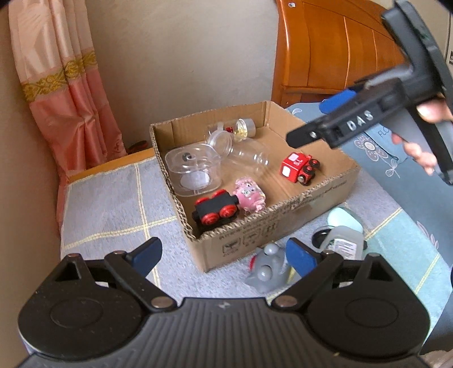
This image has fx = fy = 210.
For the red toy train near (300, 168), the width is 5.5cm.
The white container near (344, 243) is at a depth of 19.0cm.
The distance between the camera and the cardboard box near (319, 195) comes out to 23.8cm.
